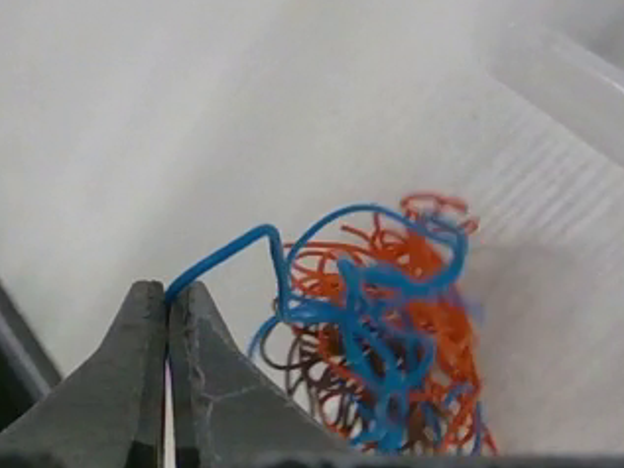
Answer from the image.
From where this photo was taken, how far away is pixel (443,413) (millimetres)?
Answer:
It's roughly 293 millimetres from the lens.
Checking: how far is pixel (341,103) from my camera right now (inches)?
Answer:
Pixel (341,103) sits about 13.6 inches away.
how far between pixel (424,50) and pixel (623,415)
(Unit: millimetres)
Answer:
About 145 millimetres.
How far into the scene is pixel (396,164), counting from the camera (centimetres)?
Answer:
33.3 centimetres.
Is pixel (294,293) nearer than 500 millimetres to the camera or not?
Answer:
yep
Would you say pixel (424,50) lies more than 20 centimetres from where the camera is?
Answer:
yep
